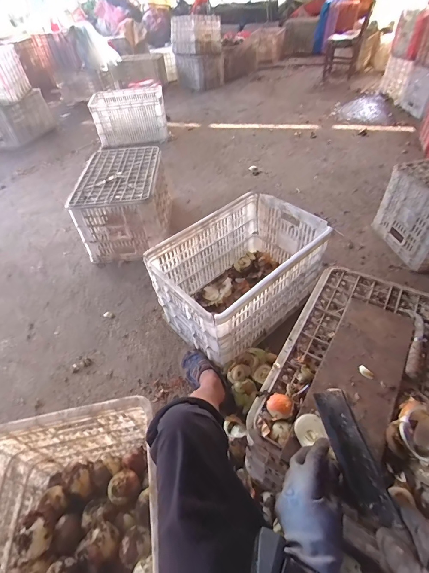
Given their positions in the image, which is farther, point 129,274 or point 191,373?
point 129,274

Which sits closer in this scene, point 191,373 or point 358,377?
point 358,377

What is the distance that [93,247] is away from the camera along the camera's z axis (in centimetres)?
115.8

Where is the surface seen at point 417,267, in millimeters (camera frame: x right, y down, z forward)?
(763, -72, 1125)

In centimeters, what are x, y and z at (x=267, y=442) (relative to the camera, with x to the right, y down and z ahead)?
(9.0, 26.4, 50.5)

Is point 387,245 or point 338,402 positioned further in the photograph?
point 387,245

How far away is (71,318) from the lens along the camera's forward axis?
103.6 centimetres

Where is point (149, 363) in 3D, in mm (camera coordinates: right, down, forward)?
(-200, 237, 926)

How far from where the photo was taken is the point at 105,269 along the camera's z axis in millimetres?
1173

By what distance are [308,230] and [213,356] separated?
505 mm

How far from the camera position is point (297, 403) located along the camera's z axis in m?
0.533

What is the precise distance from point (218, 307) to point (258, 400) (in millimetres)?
488

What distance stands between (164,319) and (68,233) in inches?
25.54

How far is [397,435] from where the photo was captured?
474 millimetres

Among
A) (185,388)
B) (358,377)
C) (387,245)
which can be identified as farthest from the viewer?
(387,245)

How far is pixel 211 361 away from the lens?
35.19 inches

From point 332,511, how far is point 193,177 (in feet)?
5.371

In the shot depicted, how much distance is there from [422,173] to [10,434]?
143.5cm

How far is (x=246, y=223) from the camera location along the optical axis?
111.7 cm

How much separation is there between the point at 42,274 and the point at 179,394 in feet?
2.459

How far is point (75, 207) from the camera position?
111.2 cm

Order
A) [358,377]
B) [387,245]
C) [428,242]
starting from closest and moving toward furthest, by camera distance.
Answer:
[358,377]
[428,242]
[387,245]

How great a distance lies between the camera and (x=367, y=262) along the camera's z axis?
115.9cm
